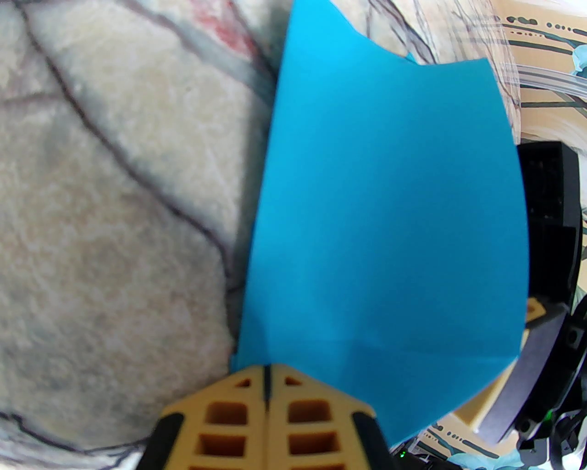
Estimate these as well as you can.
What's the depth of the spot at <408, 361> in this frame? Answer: Around 3.2 in.
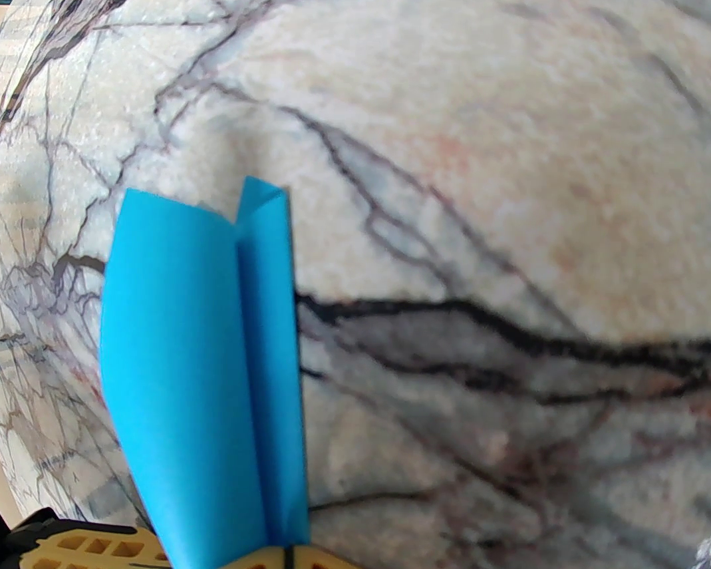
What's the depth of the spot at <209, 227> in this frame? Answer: Around 2.8 in.
